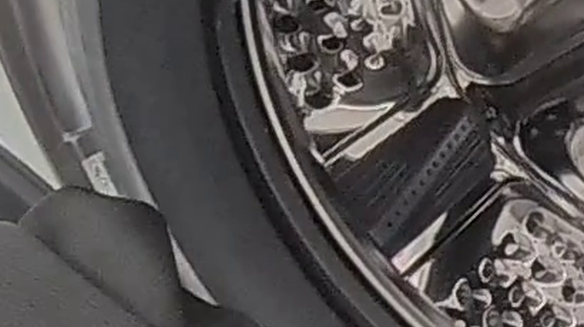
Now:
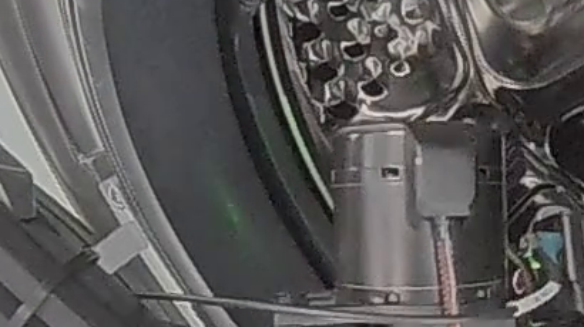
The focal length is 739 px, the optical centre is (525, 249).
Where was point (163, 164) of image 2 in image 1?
[146, 140]
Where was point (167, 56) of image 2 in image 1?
[154, 38]
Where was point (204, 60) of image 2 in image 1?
[189, 44]
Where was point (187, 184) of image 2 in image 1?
[169, 161]
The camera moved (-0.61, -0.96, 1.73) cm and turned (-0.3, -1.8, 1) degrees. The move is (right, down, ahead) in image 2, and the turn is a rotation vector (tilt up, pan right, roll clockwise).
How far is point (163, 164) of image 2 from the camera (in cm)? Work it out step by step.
In image 1: (146, 140)
Lens distortion: too large to triangulate
Depth ≈ 25.5 cm
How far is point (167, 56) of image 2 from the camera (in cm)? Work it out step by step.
In image 1: (154, 38)
Lens distortion: too large to triangulate
Depth ≈ 23.5 cm
